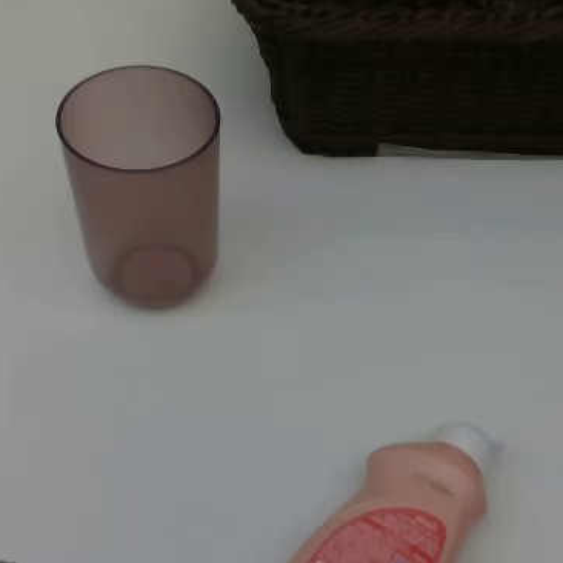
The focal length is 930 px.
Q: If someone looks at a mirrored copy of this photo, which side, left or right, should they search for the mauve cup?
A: right
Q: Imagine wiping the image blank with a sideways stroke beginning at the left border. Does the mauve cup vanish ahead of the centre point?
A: yes
